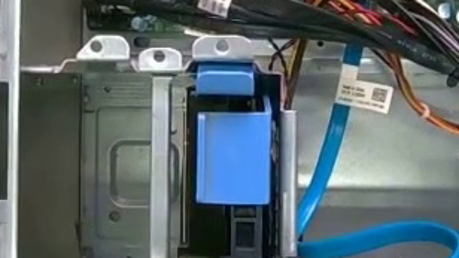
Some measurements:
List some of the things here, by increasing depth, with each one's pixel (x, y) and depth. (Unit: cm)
blue plastic latch: [230, 79], 16.6 cm
blue plastic latch: [233, 148], 17.0 cm

